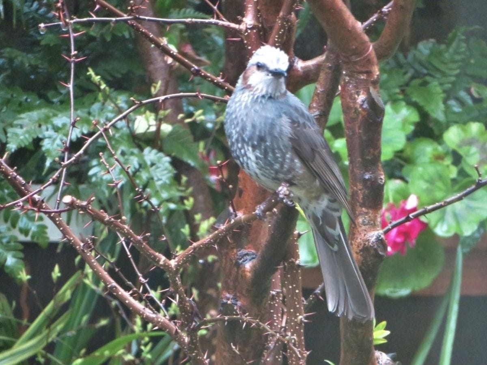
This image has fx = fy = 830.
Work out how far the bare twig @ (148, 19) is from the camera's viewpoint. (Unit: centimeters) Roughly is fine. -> Looks like 73 centimeters.
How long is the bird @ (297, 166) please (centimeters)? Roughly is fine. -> Best guess, 27 centimeters.
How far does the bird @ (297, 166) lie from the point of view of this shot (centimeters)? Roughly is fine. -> Roughly 78 centimeters.
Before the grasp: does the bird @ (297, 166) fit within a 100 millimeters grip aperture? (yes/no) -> yes
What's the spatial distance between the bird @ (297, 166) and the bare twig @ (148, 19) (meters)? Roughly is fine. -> Just about 0.19 meters.
